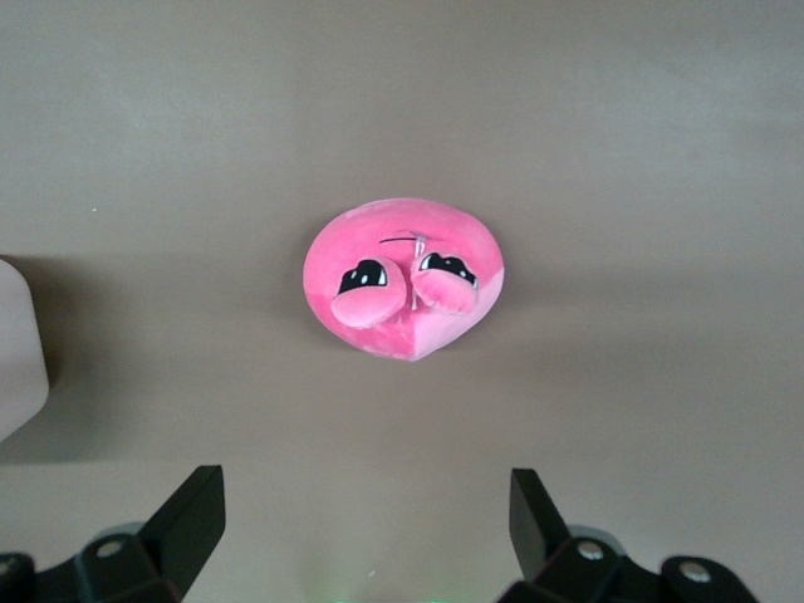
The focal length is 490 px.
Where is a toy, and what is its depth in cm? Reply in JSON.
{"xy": [403, 273], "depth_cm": 40.3}
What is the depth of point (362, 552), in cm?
64.1
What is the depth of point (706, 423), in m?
0.60
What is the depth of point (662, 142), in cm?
51.4
